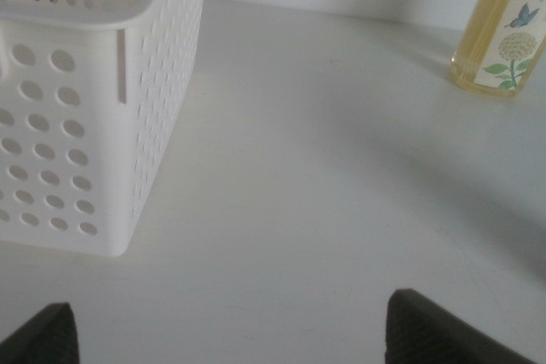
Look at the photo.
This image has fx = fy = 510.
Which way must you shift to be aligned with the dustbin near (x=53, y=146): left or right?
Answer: My answer: left.
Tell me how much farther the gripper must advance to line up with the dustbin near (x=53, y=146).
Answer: Still 12.2 cm.
